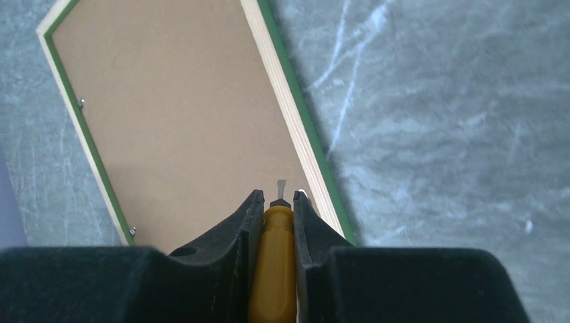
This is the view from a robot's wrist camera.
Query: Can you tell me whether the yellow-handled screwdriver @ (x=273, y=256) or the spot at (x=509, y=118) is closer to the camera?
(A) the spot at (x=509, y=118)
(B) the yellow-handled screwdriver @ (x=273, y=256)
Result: (B) the yellow-handled screwdriver @ (x=273, y=256)
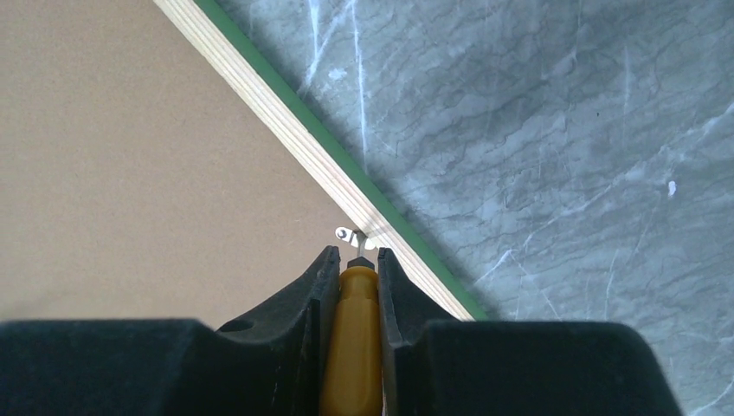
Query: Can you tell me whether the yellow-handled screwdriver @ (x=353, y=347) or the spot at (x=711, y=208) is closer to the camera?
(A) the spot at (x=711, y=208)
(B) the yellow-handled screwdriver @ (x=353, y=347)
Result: (B) the yellow-handled screwdriver @ (x=353, y=347)
